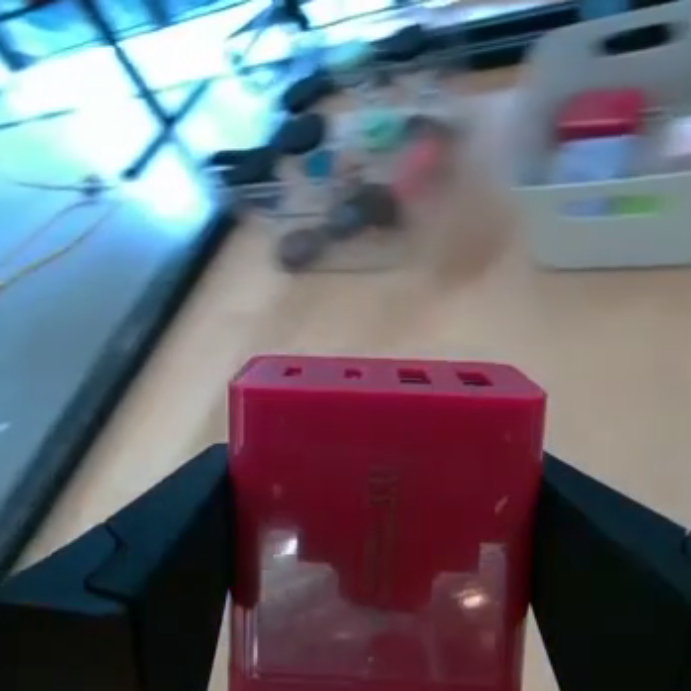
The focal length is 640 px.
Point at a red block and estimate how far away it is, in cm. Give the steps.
Location: (387, 446)
Endpoints: (238, 534), (529, 534)
Span in pixels = 529 - 238 = 291 px
True span ≈ 4.1 cm
Depth = focal length × true span / span in pixels = 640 × 4.1 / 291 = 9.0 cm
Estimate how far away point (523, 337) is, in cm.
43.8
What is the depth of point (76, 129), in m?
3.60
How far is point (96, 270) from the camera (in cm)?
253.7
